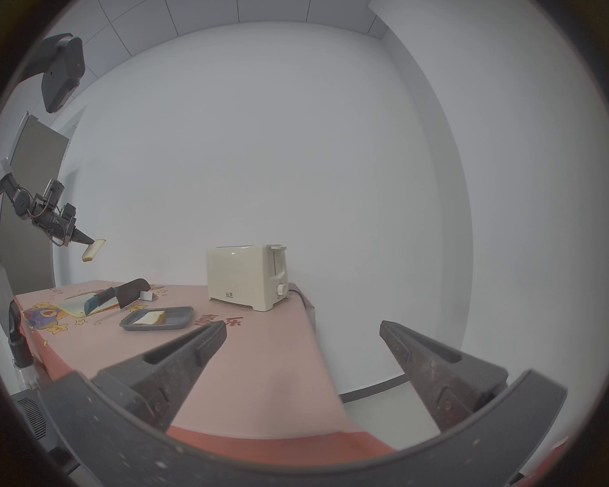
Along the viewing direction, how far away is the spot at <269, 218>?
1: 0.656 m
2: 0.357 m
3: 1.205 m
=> 1
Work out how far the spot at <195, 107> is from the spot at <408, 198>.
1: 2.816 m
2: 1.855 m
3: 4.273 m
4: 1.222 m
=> 4
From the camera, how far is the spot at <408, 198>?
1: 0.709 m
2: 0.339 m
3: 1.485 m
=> 1
